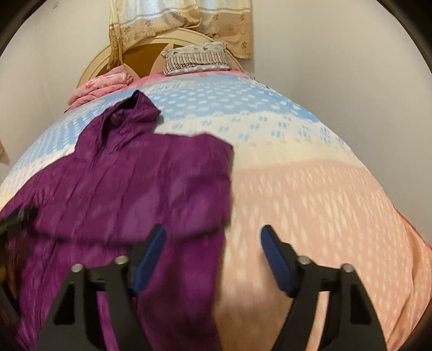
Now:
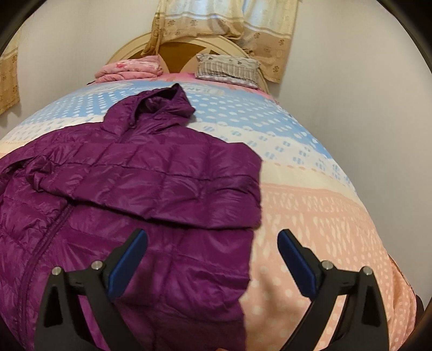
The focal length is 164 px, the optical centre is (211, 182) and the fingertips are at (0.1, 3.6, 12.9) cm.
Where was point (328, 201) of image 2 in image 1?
[318, 172]
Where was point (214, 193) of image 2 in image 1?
[177, 198]
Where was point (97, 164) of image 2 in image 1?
[72, 198]
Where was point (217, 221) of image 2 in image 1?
[183, 229]
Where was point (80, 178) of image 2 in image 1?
[60, 216]
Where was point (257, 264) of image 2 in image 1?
[232, 269]
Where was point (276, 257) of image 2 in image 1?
[255, 256]
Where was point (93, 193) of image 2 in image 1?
[70, 228]
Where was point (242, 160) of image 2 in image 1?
[204, 153]
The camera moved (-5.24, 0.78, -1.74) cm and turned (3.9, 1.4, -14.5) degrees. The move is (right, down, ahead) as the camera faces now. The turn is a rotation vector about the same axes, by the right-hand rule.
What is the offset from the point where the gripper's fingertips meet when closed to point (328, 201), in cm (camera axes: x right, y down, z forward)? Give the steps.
Same point in image 1: (318, 172)
Lens distortion: too large to triangulate
Depth ~ 24.5 cm
Right of the camera ~ 21.8 cm
Down from the camera ~ 3.4 cm
Offset = (right, down, depth) - fingertips = (21.8, 3.4, 24.5) - (0.1, 3.6, 12.9) = (21.7, -0.2, 11.6) cm
Between the fingers? no
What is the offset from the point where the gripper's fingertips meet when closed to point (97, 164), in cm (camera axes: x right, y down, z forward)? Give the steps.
Same point in image 1: (72, 198)
Lens distortion: too large to triangulate
Depth ~ 20.3 cm
Right of the camera ~ -17.1 cm
Down from the camera ~ -2.8 cm
Offset = (right, down, depth) - fingertips = (-17.1, -2.8, 20.3) - (0.1, 3.6, 12.9) = (-17.2, -6.4, 7.4) cm
Between the fingers? no
